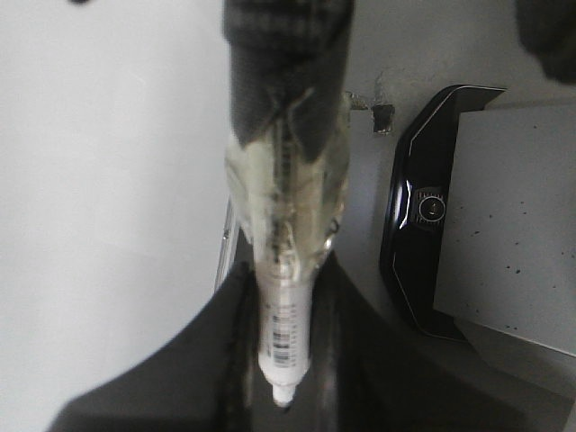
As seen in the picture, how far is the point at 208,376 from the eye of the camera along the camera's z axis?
0.219 ft

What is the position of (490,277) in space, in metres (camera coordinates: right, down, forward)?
(0.308, 0.125, 0.678)

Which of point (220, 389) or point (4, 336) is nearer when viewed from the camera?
point (220, 389)

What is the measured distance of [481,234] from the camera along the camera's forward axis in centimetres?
72.0

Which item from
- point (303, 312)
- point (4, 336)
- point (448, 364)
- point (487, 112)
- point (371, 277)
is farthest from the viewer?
point (371, 277)

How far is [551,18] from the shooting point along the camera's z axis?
6.9cm

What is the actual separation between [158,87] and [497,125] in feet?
1.938

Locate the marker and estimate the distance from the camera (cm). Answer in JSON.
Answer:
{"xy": [286, 334], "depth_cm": 11.3}

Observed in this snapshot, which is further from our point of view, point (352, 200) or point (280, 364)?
point (352, 200)

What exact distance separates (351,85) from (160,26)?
81.9 cm

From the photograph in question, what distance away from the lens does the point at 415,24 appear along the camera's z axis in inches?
42.28

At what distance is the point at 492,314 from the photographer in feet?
2.166

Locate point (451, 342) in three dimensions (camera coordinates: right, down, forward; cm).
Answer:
(34.5, 31.1, 94.3)

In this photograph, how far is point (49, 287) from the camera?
0.283 m

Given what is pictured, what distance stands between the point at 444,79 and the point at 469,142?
31.9 centimetres

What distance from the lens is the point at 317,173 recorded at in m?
0.090

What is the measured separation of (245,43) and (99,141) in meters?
0.253

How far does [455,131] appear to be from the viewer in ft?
2.935
